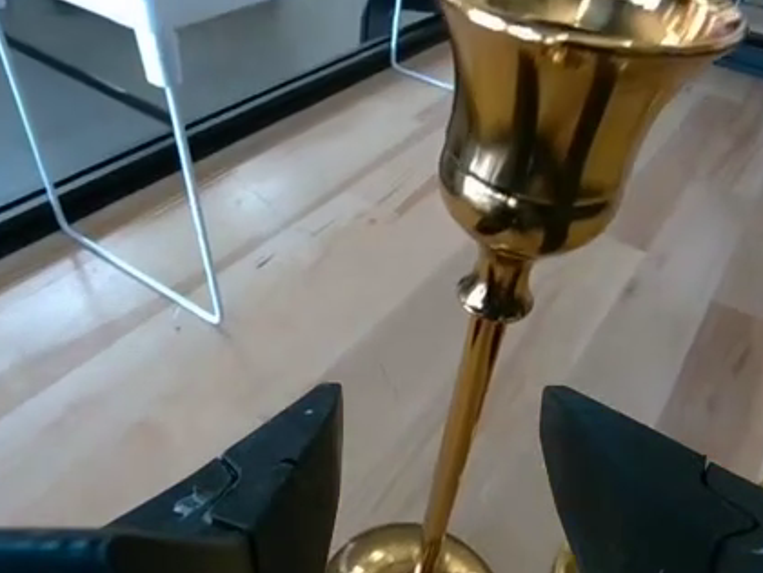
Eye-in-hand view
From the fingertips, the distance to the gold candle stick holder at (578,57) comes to 67 millimeters.
